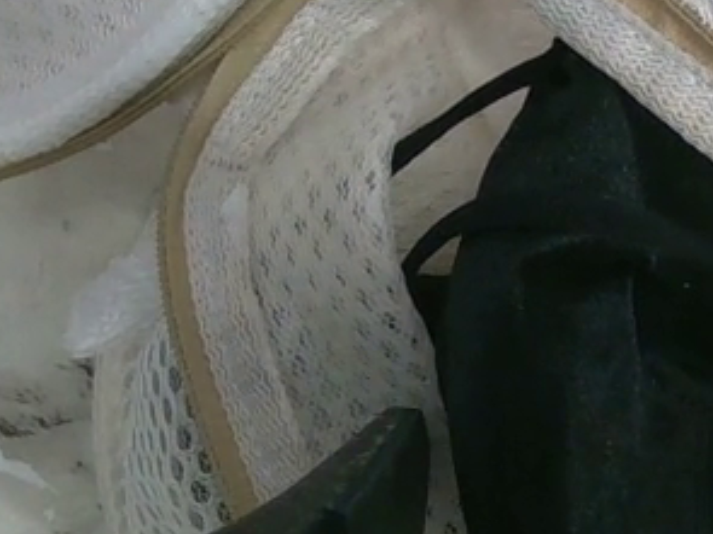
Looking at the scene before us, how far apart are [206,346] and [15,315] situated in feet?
0.272

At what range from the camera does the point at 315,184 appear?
0.509 ft

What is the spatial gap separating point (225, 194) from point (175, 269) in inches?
0.53

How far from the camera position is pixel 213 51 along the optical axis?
0.158 meters

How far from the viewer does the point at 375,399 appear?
0.494ft

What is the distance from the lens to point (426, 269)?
15.3 centimetres

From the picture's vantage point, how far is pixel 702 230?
138 millimetres

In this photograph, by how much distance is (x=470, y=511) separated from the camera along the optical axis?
0.144 m

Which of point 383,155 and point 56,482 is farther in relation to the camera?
point 56,482

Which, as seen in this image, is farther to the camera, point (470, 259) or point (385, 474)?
point (470, 259)

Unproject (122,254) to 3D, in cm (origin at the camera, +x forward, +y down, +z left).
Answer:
(22.1, -0.2, 4.4)

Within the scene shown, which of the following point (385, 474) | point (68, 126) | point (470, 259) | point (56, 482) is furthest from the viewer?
point (56, 482)

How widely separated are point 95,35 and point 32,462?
10.1 cm

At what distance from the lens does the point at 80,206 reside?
21.6 centimetres

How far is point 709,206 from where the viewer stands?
138 millimetres

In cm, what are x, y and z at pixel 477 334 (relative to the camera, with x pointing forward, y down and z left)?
(14.3, 0.9, -1.7)

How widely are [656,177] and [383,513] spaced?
0.194ft
